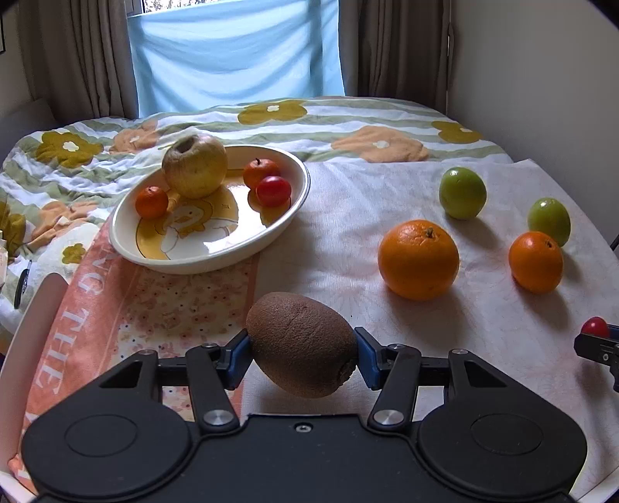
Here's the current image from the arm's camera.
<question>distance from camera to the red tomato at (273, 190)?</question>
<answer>0.259 meters.</answer>
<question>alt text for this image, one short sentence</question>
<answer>A robot gripper holds a fuzzy brown fruit in front of a bowl and other scattered fruit.</answer>
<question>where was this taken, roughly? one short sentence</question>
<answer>It looks like a bedroom, with a bed covered in floral bedding and curtains at a window behind it.</answer>
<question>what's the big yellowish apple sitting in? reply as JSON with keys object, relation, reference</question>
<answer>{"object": "yellowish apple", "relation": "in", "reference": "wide shallow bowl"}</answer>
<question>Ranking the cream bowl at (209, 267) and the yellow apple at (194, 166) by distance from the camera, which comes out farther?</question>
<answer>The yellow apple.</answer>
